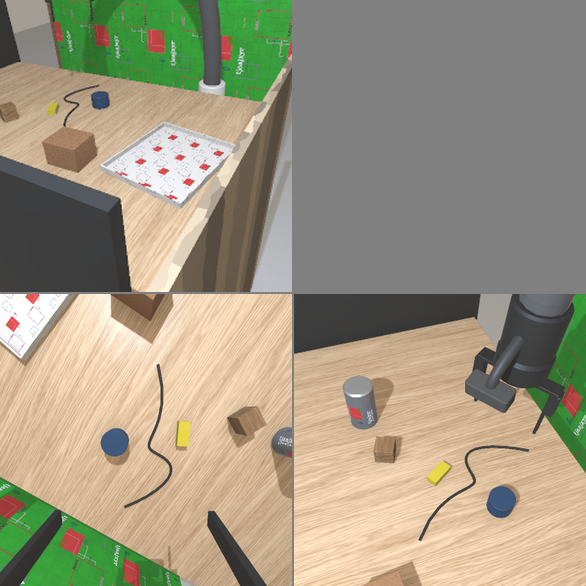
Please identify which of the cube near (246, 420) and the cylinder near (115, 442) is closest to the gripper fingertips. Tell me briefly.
Should be the cylinder.
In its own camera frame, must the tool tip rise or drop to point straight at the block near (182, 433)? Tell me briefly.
Up in the wrist-cam view.
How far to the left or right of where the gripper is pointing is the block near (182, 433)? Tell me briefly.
My estimate is 93 mm right.
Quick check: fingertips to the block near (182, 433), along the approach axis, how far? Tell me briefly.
247 mm.
